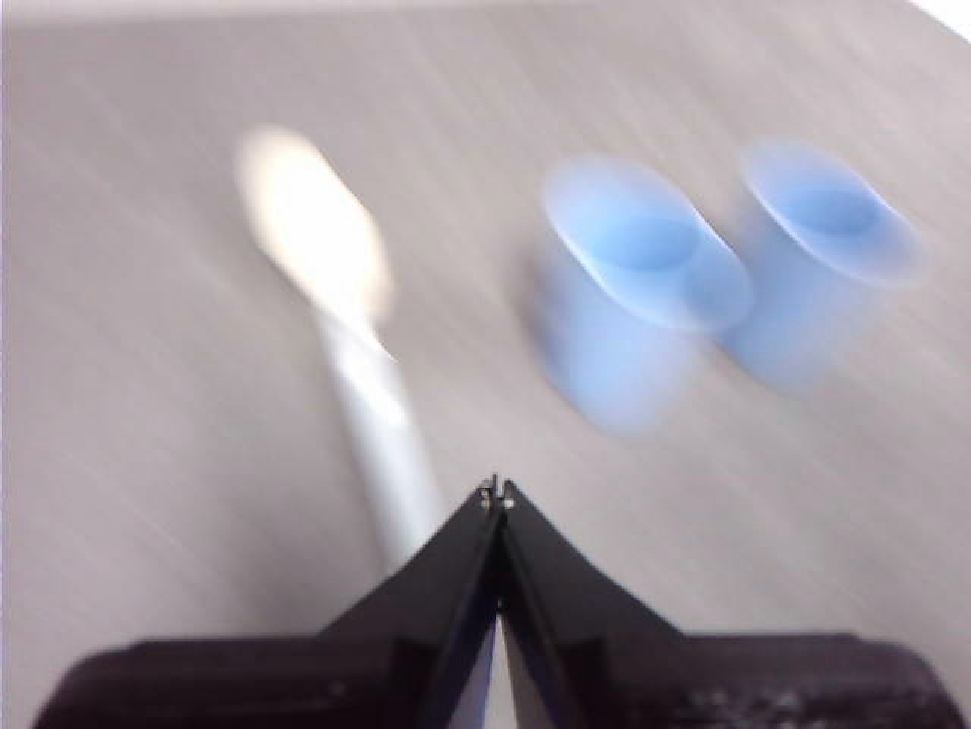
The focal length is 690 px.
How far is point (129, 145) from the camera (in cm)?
50.2
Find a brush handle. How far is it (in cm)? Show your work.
Pixel: (402, 494)
Endpoints: (353, 443), (415, 425)
Size in pixels = sqrt((415 - 353)**2 + (443 - 425)**2) = 65 px
Actual size ~ 3.5 cm
Distance = focal length * actual size / size in pixels = 690 * 3.5 / 65 = 37.2 cm
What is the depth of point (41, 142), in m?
0.49
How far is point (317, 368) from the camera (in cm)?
40.2
